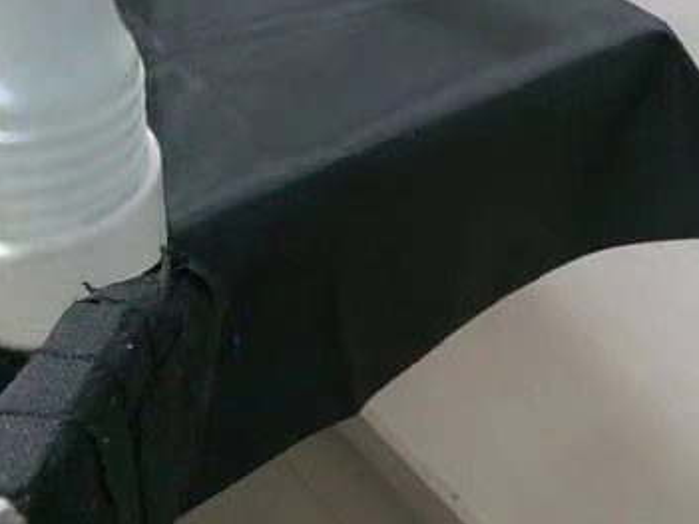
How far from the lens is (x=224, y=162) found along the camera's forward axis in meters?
0.230

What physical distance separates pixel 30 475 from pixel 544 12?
292mm

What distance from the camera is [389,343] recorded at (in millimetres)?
282

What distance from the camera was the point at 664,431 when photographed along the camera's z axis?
1.755 ft

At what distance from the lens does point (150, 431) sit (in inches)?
3.26

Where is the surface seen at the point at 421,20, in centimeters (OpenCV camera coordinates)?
(2.7, -9.2, 30.1)

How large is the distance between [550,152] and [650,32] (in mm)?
67

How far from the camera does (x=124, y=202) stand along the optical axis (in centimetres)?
19.1

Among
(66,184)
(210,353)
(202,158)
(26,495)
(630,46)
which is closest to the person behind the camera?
(26,495)

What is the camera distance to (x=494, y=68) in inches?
11.00

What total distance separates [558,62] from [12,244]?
7.66 inches

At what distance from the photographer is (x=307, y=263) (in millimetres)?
242

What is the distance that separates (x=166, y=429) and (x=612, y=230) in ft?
0.959

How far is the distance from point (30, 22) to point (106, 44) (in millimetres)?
18

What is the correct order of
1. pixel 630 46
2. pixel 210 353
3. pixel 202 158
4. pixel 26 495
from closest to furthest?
pixel 26 495 → pixel 210 353 → pixel 202 158 → pixel 630 46

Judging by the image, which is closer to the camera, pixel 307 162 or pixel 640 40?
pixel 307 162

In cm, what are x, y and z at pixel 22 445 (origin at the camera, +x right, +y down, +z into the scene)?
(-2.6, 1.5, 6.8)

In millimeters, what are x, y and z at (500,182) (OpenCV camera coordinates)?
(54, -29, 285)

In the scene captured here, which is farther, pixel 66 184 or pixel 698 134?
pixel 698 134

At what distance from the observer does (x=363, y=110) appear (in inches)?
9.96

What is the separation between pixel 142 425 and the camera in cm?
8.1

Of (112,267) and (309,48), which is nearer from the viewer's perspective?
(112,267)

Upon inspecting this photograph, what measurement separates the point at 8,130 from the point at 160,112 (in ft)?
0.275
